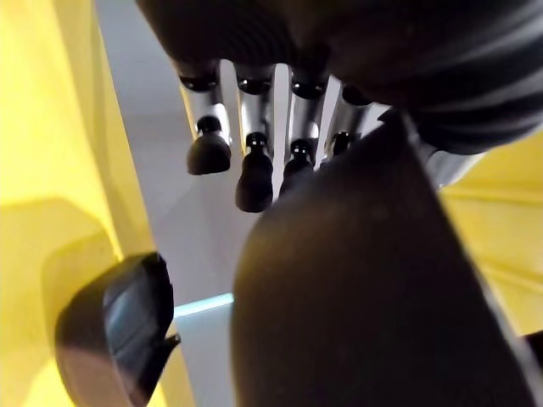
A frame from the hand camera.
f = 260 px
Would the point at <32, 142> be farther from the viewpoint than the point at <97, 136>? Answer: nope
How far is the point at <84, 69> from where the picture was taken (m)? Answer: approx. 0.352 metres
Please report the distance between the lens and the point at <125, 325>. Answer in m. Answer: approx. 0.278 metres
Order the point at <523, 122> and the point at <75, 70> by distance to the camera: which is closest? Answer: the point at <523, 122>
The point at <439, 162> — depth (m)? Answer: approx. 0.064 metres
